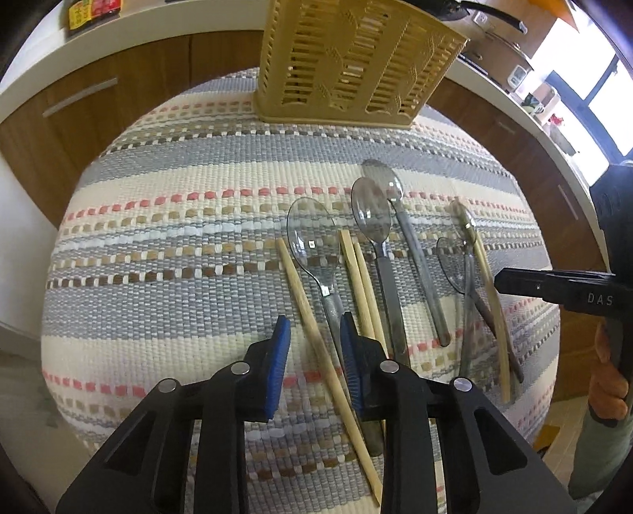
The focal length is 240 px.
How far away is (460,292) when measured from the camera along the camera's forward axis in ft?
0.58

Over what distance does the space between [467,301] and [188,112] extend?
316 mm

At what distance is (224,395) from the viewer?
0.206ft

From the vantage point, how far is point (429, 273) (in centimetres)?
17.6

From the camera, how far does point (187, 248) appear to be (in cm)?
13.8

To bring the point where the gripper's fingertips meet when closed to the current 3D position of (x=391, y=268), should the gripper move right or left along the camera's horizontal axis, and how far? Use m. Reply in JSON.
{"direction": "right", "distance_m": 0.053}

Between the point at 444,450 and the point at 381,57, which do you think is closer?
the point at 444,450

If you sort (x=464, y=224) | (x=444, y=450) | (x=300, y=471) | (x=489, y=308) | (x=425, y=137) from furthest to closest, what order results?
(x=425, y=137) > (x=464, y=224) > (x=489, y=308) > (x=300, y=471) > (x=444, y=450)

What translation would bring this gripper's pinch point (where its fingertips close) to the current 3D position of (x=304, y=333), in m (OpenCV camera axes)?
(-0.007, 0.006, 0.007)

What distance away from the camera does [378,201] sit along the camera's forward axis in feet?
0.60

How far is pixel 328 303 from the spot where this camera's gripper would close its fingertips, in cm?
2.1

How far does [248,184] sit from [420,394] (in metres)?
0.17

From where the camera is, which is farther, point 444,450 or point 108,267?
point 108,267

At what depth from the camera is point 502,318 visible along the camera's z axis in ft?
0.55

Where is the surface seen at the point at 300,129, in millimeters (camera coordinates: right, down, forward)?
(-15, -126, 205)

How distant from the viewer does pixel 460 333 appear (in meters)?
0.16

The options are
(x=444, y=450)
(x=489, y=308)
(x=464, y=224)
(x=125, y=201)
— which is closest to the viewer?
(x=444, y=450)

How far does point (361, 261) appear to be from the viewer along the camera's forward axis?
162mm

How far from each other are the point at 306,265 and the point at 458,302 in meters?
0.13

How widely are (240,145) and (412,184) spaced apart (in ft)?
0.53

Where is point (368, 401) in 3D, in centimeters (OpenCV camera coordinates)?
(1.6, 4.4, 6.6)

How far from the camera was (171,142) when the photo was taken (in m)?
0.17

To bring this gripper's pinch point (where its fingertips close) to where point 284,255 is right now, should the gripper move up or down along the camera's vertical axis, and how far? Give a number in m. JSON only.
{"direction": "up", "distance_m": 0.039}

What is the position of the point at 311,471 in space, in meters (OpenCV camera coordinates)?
(-0.003, 0.123, 0.103)

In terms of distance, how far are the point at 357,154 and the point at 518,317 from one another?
240 mm

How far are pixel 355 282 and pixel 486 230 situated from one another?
0.599 ft

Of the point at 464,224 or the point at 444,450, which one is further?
the point at 464,224
